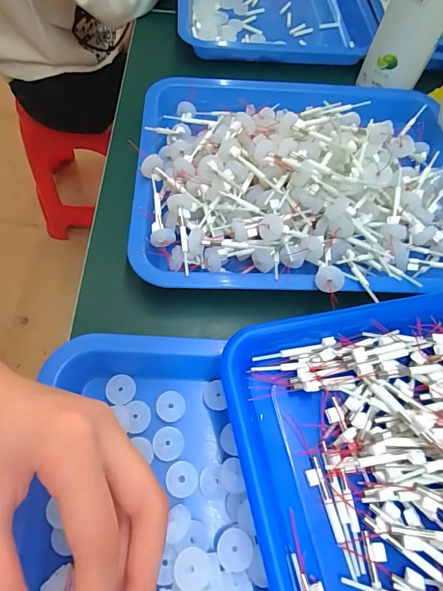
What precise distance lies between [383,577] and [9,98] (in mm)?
1886

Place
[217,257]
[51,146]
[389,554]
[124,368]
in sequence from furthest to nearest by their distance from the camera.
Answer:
[51,146] > [217,257] > [124,368] > [389,554]

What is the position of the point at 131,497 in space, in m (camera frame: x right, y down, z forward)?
(-0.039, 0.084, 0.167)

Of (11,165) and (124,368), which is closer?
(124,368)

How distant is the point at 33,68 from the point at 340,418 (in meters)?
0.779

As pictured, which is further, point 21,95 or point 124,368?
point 21,95

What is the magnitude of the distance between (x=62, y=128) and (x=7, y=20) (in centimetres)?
24.5

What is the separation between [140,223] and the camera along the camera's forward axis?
0.319 m

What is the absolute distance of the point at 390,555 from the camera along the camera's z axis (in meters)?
0.226

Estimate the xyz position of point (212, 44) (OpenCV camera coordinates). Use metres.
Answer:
(-0.012, -0.313, 0.454)

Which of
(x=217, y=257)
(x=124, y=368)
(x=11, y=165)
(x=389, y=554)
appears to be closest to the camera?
(x=389, y=554)

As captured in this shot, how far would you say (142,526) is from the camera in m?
0.164

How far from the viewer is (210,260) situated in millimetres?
308

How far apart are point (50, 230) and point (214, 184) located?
3.332ft

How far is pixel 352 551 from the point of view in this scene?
225 mm

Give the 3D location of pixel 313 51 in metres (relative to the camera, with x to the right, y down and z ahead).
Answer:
(0.115, -0.309, 0.465)

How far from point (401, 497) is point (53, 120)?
886 mm

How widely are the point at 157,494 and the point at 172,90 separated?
0.399m

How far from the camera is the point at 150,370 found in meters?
0.288

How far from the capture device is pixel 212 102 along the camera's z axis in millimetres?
427

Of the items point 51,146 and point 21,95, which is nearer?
point 21,95

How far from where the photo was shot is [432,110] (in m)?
0.411

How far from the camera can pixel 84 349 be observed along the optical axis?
26.8 cm
